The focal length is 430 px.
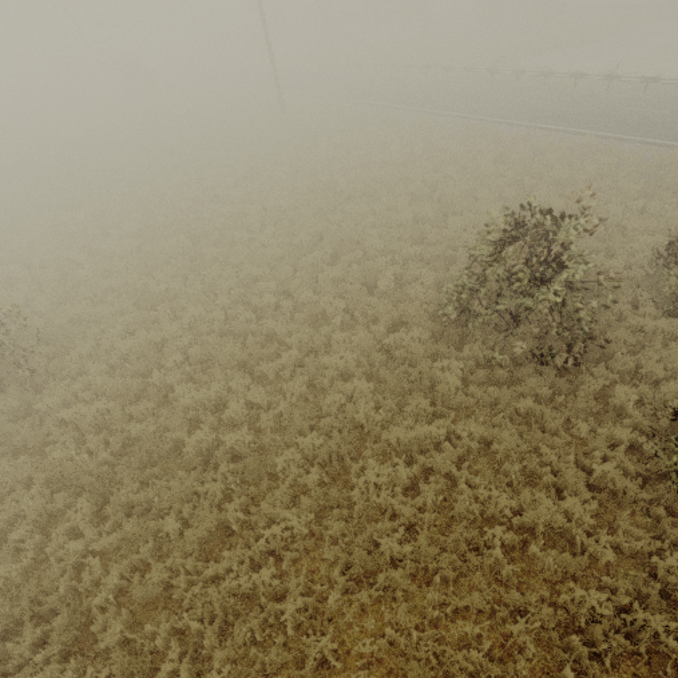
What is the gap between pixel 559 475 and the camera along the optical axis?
6915 mm

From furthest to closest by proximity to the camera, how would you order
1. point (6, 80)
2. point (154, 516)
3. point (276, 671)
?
point (6, 80)
point (154, 516)
point (276, 671)

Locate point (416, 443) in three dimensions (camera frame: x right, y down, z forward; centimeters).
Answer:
(145, 195, 782)

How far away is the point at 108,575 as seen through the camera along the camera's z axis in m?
6.77

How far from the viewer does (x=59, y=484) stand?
26.8 ft

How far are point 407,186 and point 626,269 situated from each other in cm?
875

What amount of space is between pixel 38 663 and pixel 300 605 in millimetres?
3864

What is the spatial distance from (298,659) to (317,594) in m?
0.83

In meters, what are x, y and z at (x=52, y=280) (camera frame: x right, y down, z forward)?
(-9.75, -1.98, 15.18)

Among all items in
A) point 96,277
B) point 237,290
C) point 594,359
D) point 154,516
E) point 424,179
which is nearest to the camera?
point 154,516

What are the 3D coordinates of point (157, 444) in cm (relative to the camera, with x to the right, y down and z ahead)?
(-358, 211, 859)

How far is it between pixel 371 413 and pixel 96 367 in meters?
7.07

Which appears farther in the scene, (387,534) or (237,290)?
(237,290)

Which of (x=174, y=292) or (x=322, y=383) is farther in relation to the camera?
(x=174, y=292)

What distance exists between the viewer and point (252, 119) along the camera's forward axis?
2874cm

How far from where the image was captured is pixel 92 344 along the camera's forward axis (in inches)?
465

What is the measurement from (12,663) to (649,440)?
1044cm

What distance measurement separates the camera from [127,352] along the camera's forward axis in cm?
1115

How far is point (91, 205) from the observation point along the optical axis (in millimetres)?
20673

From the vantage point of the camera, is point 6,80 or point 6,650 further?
point 6,80

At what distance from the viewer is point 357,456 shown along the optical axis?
8.15 meters
